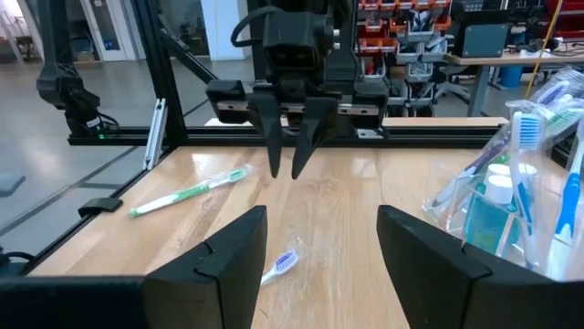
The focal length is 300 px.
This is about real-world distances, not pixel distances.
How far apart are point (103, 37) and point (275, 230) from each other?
18.386 ft

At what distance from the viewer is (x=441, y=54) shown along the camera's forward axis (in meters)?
1.899

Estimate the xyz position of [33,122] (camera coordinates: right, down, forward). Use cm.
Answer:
(-308.3, -51.6, 345.9)

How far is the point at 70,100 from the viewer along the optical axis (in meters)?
0.626

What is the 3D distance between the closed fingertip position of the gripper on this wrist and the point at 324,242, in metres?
0.266

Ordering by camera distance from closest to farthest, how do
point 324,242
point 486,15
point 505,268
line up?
point 505,268 < point 324,242 < point 486,15

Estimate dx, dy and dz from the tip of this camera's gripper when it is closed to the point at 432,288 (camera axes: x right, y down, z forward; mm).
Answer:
(24, 11, -38)

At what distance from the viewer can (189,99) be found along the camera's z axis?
3.631 meters

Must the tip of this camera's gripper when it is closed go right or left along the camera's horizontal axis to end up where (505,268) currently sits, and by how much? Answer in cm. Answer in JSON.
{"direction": "right", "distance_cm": 3.4}

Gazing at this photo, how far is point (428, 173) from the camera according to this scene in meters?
0.494

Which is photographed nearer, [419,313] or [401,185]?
[419,313]

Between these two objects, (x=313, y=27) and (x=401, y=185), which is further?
(x=401, y=185)

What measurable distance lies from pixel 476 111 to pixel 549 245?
8.289ft

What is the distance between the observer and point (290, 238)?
0.373 meters

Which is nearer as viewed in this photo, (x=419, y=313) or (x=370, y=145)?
(x=419, y=313)

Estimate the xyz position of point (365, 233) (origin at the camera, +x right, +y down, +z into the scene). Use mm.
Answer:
(92, 86, 373)

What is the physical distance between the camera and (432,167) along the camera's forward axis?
0.508 m

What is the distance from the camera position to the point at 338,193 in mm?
457

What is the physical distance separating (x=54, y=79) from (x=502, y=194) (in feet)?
2.570

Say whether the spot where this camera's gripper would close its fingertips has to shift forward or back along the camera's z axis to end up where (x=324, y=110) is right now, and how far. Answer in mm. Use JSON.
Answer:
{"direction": "forward", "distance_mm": 172}

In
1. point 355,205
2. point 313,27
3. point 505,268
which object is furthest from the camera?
point 355,205

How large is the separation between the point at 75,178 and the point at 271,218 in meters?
2.476

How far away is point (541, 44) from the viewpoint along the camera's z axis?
1931mm

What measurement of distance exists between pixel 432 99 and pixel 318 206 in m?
1.996

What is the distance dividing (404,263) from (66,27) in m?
0.804

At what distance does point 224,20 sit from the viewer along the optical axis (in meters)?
4.735

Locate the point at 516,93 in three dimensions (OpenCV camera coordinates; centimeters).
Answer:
(264.9, -84.8, 344.6)
